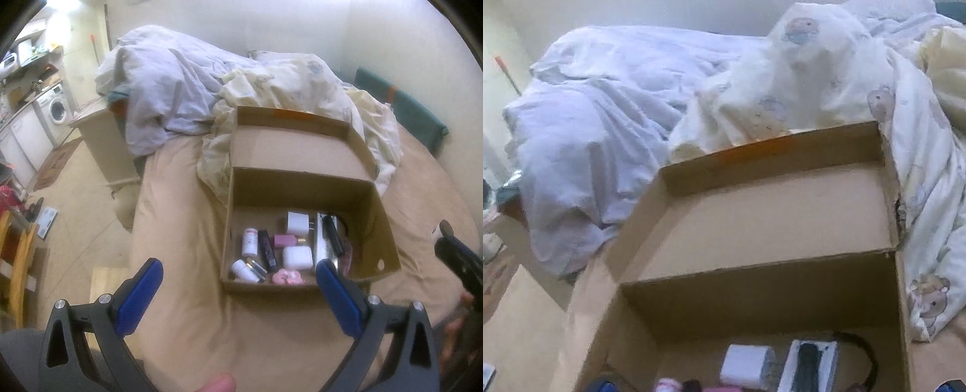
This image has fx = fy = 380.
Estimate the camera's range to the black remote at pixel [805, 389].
About 27.2 centimetres from the camera.

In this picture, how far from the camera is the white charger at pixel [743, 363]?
32.7 centimetres or so.

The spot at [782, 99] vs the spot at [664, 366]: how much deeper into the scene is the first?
Estimated 10.0 centimetres.

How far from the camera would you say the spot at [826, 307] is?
Roughly 32.8 centimetres.

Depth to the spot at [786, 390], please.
29.2 centimetres.

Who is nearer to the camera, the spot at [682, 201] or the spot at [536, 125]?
The closer one is the spot at [682, 201].

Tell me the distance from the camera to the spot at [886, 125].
40.2 centimetres, roughly.

